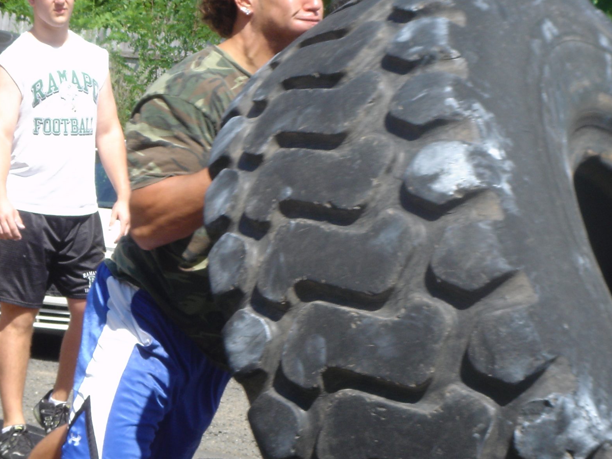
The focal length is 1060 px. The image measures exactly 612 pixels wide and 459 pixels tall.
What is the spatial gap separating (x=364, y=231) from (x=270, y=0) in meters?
1.34

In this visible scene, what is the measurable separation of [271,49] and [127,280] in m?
0.69

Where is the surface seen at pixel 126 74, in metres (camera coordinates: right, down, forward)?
(-1.81, -1.57, 10.58)

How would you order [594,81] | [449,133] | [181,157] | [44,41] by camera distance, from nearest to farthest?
[449,133], [594,81], [181,157], [44,41]

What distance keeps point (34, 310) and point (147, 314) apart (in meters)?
2.34

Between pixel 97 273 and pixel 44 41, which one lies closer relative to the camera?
pixel 97 273

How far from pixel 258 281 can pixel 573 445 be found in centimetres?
53

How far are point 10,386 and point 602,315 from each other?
365 cm

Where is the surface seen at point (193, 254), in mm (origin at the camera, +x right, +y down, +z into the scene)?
(-256, 58, 2399)

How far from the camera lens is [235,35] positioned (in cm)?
278

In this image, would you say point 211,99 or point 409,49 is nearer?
point 409,49

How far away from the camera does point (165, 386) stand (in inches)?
101

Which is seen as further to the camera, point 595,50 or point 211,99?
point 211,99

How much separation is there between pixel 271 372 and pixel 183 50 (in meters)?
9.29

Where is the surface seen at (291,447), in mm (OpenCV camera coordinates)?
(-22, 325, 1581)

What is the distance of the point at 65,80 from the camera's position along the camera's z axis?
477 cm

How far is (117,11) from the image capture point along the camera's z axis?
47.9ft

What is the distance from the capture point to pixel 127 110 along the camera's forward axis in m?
10.6

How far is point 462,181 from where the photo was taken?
1.50 m

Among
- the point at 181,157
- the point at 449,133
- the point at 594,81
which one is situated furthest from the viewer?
the point at 181,157

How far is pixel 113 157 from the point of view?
4869 mm

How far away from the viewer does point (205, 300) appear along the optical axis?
2.46 meters

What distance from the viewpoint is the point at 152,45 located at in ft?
34.6
